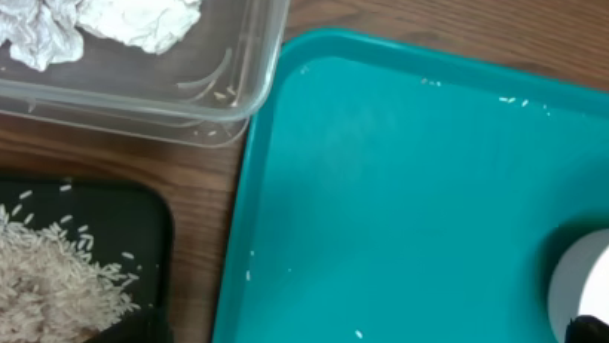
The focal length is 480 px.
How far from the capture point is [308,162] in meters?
0.308

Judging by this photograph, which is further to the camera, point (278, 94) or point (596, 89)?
point (596, 89)

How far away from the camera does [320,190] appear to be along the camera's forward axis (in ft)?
1.016

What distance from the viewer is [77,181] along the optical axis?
0.290 meters

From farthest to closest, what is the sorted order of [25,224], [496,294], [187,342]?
[496,294], [187,342], [25,224]

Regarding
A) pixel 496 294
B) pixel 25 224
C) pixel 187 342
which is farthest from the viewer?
pixel 496 294

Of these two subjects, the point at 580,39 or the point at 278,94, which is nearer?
the point at 278,94

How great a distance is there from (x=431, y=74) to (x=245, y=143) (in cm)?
12.9

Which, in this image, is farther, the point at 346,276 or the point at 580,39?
the point at 580,39

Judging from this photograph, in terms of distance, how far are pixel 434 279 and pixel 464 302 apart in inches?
1.12

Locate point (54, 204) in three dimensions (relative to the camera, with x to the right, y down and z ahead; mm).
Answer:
(-137, 18, 288)

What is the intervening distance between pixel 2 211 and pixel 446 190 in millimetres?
262

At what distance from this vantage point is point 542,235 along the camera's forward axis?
0.333 metres

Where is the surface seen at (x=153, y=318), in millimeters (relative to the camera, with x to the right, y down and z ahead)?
(-27, 27, 94)

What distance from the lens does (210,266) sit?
0.305 metres

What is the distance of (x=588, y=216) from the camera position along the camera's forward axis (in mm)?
338

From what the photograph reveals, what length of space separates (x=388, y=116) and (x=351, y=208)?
65mm

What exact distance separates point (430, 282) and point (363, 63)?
15.4cm

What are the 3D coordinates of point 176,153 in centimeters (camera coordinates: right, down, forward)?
(-7.5, -1.1, 29.9)

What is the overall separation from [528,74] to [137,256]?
276 millimetres

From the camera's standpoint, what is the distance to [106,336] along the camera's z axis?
0.083m

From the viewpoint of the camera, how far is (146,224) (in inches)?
11.65

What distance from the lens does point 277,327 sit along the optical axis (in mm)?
309
